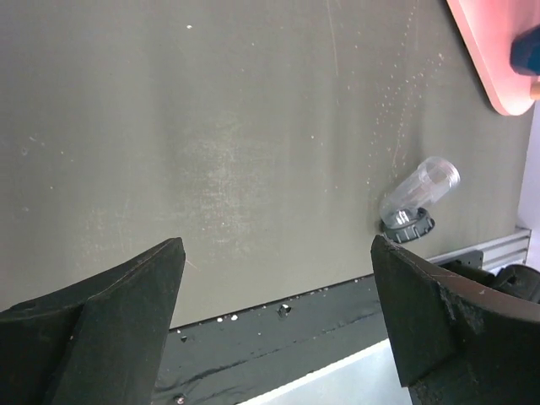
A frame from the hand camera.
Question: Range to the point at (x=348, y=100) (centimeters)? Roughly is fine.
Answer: 40 centimeters.

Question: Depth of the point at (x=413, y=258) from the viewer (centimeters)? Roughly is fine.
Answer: 12 centimeters.

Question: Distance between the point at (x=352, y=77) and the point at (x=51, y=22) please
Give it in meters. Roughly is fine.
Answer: 0.30 meters.

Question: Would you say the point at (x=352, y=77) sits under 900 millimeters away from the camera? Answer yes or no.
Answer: Yes.

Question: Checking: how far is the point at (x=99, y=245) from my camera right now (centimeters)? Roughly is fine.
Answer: 28 centimeters.

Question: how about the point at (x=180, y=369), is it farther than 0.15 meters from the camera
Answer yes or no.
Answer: Yes.

